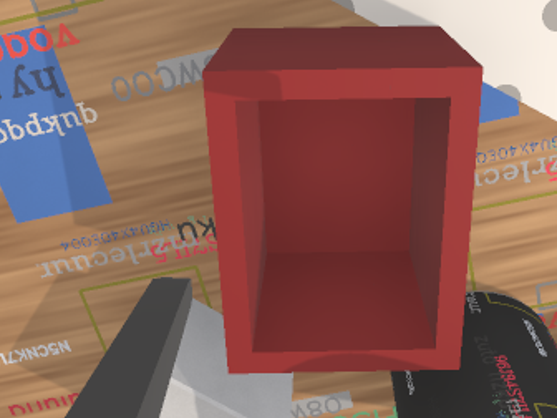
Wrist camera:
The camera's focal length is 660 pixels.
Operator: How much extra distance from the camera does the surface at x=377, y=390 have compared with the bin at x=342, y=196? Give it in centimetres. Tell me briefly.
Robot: 4.0cm.
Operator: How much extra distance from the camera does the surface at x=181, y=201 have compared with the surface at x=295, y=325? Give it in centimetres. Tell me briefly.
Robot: 4.0cm.
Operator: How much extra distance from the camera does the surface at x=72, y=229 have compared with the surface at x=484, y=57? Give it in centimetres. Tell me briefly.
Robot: 3.6cm.
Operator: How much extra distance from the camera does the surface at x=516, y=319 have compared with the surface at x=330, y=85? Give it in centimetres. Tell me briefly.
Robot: 7.5cm.
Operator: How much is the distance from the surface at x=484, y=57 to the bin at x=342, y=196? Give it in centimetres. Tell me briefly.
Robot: Approximately 7.0cm.
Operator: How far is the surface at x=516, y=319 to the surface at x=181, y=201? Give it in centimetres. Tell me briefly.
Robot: It's about 13.0cm.
